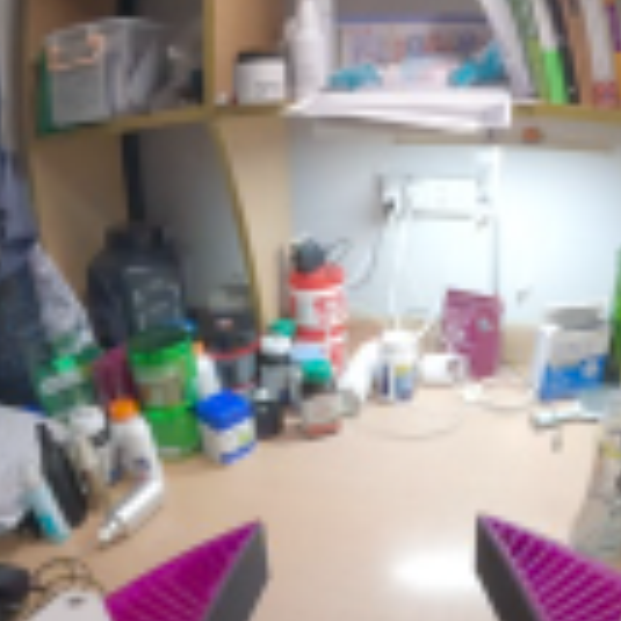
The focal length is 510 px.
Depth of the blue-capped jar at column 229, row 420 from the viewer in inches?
26.9 in.

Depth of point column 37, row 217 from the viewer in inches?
31.4 in.

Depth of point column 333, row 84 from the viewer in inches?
25.4 in.

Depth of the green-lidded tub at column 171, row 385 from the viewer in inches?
26.4 in.

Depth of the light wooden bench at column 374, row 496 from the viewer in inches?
24.3 in.

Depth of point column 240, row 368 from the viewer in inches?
32.3 in.

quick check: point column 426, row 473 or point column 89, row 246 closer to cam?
Point column 426, row 473.

